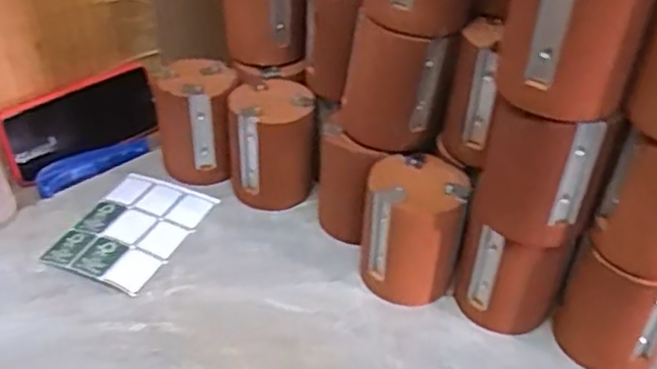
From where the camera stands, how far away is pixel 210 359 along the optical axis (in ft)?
1.688

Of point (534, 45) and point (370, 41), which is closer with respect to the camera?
point (534, 45)

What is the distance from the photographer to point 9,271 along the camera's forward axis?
0.578 metres

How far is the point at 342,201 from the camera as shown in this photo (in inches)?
23.94

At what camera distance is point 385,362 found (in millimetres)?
522

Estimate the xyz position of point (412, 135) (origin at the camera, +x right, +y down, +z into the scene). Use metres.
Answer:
(0.069, -0.040, 0.567)

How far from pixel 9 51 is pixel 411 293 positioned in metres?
0.428

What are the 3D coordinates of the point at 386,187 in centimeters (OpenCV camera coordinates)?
(4.5, 0.3, 53.3)

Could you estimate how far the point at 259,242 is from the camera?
0.617m

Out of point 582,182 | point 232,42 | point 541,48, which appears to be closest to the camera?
point 541,48

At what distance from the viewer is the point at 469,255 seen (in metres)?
0.541

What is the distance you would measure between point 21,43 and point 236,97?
21.0 centimetres

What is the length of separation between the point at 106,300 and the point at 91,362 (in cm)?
6.0

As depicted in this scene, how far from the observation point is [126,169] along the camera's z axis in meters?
0.700

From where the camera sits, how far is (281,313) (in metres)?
0.550

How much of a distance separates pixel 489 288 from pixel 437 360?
6.9cm

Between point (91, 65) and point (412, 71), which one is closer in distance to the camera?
point (412, 71)

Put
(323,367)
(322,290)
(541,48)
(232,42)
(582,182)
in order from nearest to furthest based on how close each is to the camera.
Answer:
(541,48)
(582,182)
(323,367)
(322,290)
(232,42)

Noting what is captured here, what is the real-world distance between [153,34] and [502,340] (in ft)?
1.548

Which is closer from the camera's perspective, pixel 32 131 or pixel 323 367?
pixel 323 367

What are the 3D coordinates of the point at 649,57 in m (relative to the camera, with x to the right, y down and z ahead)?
(0.187, -0.074, 0.403)

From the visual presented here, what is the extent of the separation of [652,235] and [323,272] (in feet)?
0.852

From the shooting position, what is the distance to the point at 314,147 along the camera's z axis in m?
0.636
